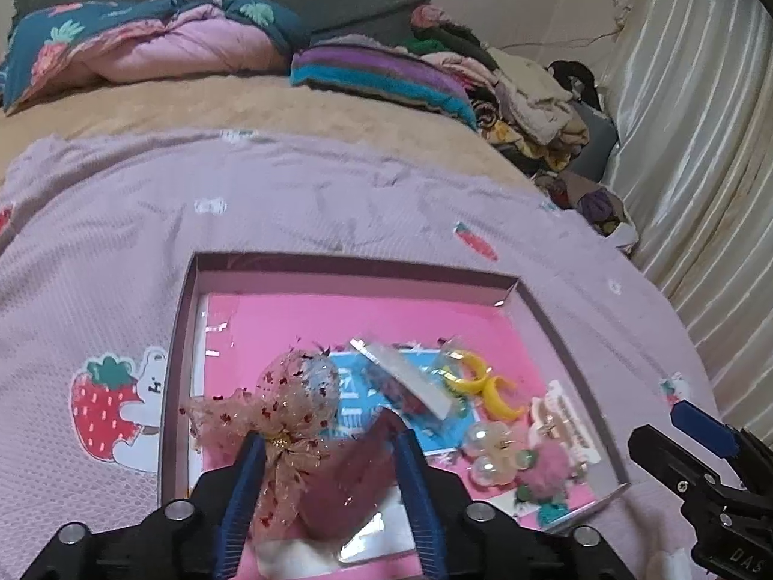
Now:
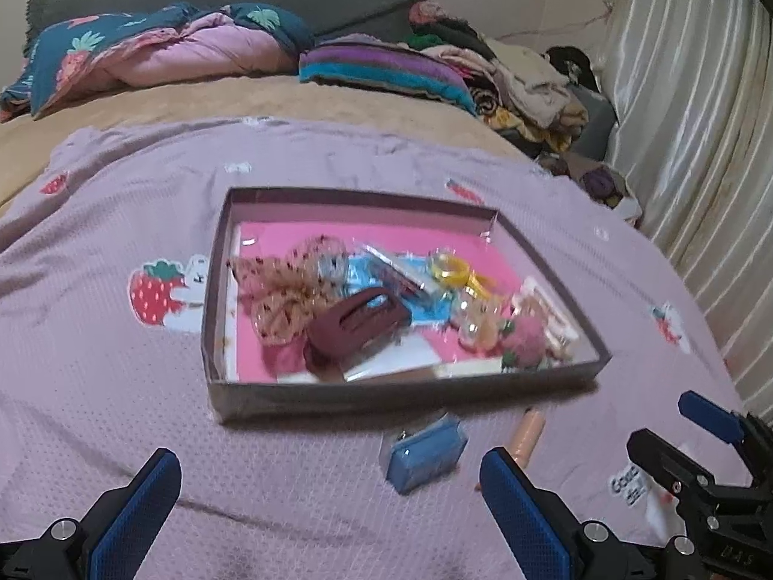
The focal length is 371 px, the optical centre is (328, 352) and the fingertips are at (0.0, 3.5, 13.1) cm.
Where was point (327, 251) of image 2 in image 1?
[312, 374]
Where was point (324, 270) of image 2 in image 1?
[314, 399]
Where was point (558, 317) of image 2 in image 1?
[581, 436]
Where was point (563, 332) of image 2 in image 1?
[586, 454]
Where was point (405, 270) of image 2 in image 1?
[411, 384]
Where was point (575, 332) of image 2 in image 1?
[597, 454]
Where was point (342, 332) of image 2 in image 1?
[337, 500]
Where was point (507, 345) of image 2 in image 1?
[525, 481]
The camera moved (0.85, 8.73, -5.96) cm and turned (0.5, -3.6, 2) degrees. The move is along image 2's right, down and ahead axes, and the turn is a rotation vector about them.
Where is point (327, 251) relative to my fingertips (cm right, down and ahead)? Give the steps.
Same point in image 1: (312, 374)
Lens distortion: small
Without the rotation = (312, 374) rotated by (-0.5, 3.6, -2) degrees = (336, 377)
Parallax in y = 377 − 251 = 126 px
Pixels from centre = 377 − 352 = 25 px
Depth = (focal length × move down − pixels from centre × move ahead) / parallax = (371 × 8.73 − 25 × (-5.96)) / 126 = (3238.83 − (-149)) / 126 = 3387.83 / 126 = 26.9 cm
Right of the camera ≈ 0.0 cm
Down from the camera ≈ -7.5 cm
Offset = (right, down, depth) − fingertips = (0.0, -7.5, 26.9) − (0.0, 3.5, 13.1) = (0.0, -11.0, 13.8) cm
Between the fingers? no
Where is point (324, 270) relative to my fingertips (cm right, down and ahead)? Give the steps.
Same point in image 1: (314, 399)
Lens distortion: small
Without the rotation = (314, 399) rotated by (-0.5, 3.6, -2) degrees = (339, 402)
Parallax in y = 402 − 270 = 132 px
Pixels from centre = 402 − 352 = 50 px
Depth = (focal length × move down − pixels from centre × move ahead) / parallax = (371 × 8.73 − 50 × (-5.96)) / 132 = (3238.83 − (-298)) / 132 = 3536.83 / 132 = 26.8 cm
Right of the camera ≈ -0.3 cm
Down from the camera ≈ -6.1 cm
Offset = (right, down, depth) − fingertips = (-0.3, -6.1, 26.8) − (0.0, 3.5, 13.1) = (-0.3, -9.6, 13.7) cm
Between the fingers? no
